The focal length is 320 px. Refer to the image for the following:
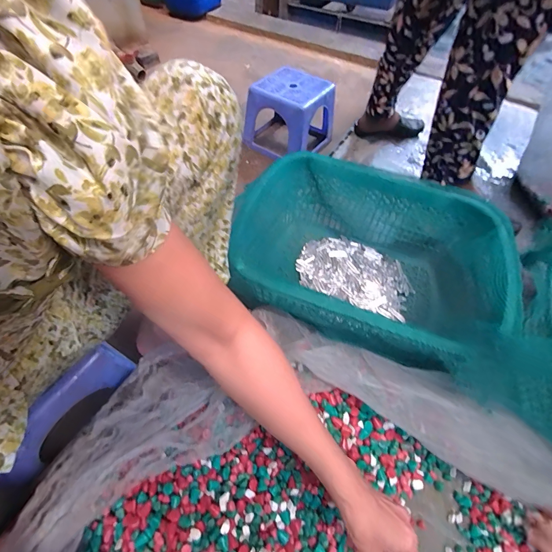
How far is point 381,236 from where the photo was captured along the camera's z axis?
710 millimetres

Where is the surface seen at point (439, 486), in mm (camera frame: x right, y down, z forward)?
(251, 324, 485)

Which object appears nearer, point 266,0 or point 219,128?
point 219,128

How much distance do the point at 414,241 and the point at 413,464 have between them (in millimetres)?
434

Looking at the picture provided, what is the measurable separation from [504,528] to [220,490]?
405mm

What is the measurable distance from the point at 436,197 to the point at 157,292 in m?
0.58

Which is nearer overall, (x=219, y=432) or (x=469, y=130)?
(x=219, y=432)

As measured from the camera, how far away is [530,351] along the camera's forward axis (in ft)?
1.34

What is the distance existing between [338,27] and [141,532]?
245.5 centimetres

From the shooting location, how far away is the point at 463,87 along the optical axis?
580 millimetres

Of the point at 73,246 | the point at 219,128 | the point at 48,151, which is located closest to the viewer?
the point at 48,151

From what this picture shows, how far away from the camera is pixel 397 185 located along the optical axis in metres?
0.64

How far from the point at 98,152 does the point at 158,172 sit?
4.7cm

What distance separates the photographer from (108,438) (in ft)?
1.36

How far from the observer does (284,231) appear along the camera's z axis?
0.71 meters

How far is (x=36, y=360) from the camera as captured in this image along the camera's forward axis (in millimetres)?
345

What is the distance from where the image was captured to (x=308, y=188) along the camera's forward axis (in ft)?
2.31

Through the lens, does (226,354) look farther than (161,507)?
No

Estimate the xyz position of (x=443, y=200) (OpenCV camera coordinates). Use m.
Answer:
(0.332, -0.151, 0.625)

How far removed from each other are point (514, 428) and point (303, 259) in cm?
44.0

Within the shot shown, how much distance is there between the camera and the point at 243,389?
12.32 inches

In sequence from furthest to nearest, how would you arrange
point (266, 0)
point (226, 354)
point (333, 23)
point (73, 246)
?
point (266, 0), point (333, 23), point (226, 354), point (73, 246)

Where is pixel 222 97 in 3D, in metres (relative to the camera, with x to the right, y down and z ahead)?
(-0.056, -0.189, 0.333)
